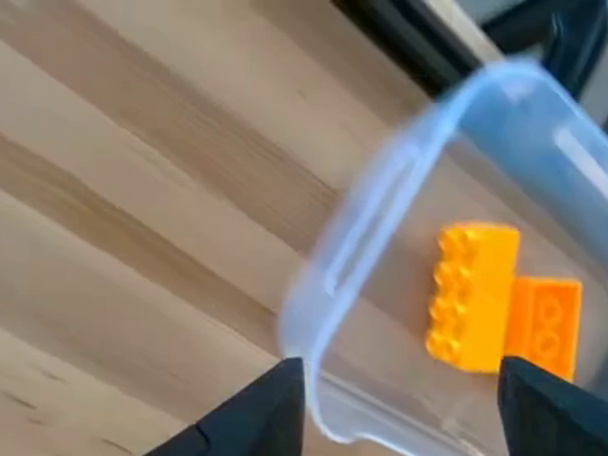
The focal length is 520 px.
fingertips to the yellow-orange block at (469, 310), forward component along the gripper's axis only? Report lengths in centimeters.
Still 11.5 centimeters.
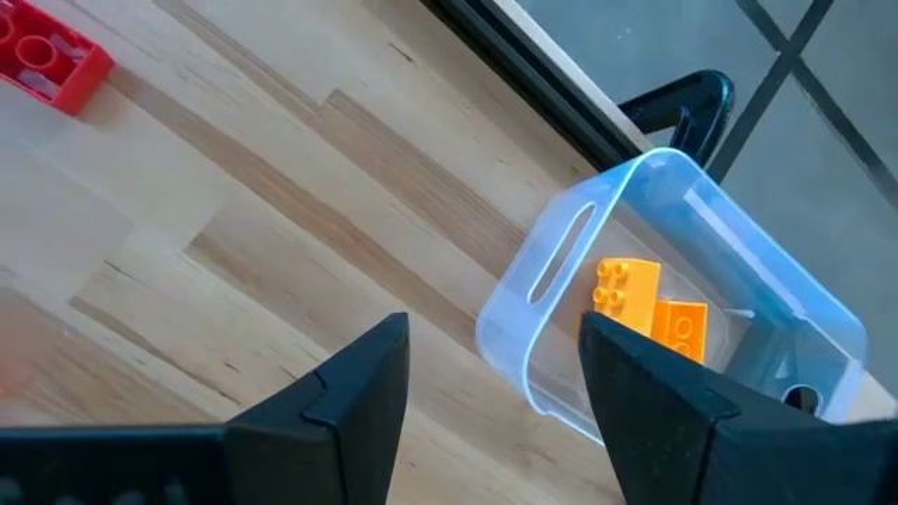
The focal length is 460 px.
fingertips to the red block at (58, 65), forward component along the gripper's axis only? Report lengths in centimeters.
Still 10.5 centimeters.
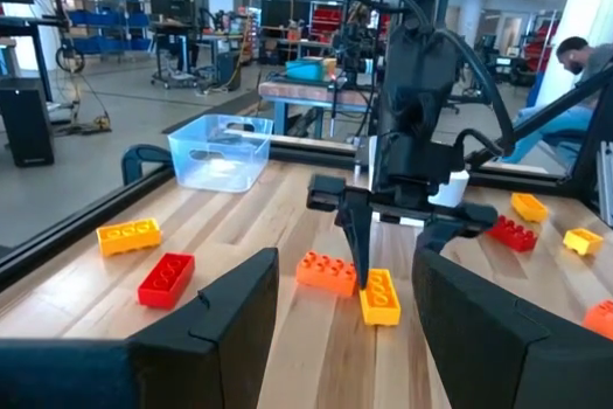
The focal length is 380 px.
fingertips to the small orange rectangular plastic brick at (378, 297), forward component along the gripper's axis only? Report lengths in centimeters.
Still 22.0 centimeters.
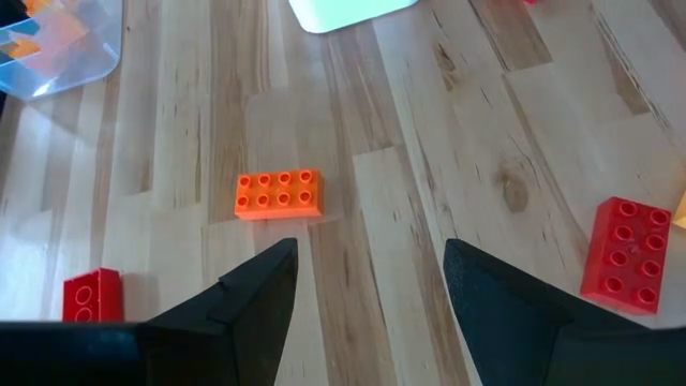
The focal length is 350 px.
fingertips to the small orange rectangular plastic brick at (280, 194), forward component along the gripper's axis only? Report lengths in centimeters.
Still 14.4 centimeters.
